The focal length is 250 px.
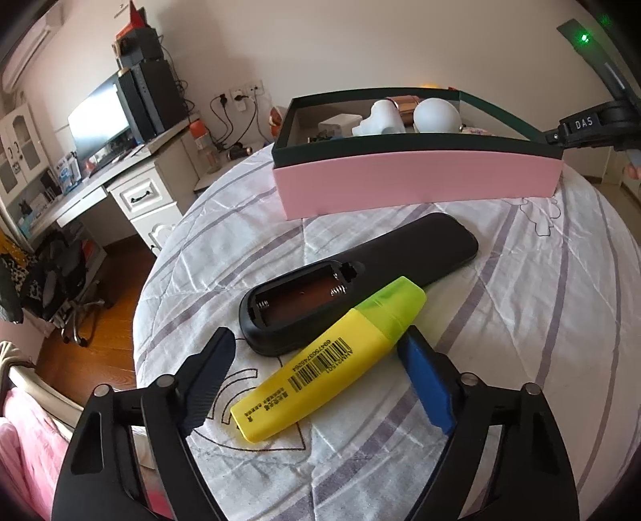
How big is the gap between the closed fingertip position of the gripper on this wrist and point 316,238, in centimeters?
6.4

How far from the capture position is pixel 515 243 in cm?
13.2

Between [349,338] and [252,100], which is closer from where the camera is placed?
[349,338]

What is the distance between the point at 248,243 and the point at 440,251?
0.13 metres

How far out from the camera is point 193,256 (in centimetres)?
18.0

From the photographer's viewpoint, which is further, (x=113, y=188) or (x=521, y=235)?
(x=113, y=188)

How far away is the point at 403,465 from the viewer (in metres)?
0.07

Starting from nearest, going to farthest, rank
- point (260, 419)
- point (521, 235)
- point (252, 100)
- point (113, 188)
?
point (260, 419) → point (521, 235) → point (113, 188) → point (252, 100)

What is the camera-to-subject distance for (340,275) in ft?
0.42

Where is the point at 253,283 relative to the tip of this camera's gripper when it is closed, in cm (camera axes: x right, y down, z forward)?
(-3.8, -2.2, 2.0)

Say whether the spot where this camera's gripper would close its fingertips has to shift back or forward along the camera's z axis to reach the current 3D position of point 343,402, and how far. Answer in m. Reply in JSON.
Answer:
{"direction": "back", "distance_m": 0.036}

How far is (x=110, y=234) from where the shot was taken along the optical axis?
5.029 ft

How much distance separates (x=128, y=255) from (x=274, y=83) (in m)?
1.63

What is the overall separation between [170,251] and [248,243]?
8.4 cm

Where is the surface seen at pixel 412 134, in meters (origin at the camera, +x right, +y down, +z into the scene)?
(0.068, -0.090, 0.145)

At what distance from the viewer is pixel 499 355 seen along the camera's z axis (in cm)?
8.9

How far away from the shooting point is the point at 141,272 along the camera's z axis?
1.37 m

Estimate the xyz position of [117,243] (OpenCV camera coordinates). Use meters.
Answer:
(-1.680, -0.167, 1.613)

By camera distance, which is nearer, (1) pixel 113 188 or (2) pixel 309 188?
(2) pixel 309 188

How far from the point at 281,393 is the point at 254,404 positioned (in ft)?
0.04

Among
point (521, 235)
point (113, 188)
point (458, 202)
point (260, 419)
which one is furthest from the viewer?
point (113, 188)

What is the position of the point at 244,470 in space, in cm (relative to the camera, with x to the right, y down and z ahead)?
(-3.1, 9.1, 7.7)

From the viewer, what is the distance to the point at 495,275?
121mm

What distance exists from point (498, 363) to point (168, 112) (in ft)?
4.14

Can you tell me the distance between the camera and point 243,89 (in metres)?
0.97

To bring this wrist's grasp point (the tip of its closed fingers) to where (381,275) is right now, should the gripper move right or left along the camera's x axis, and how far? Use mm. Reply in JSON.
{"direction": "right", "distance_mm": 35}

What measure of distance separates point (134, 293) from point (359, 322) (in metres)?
1.65
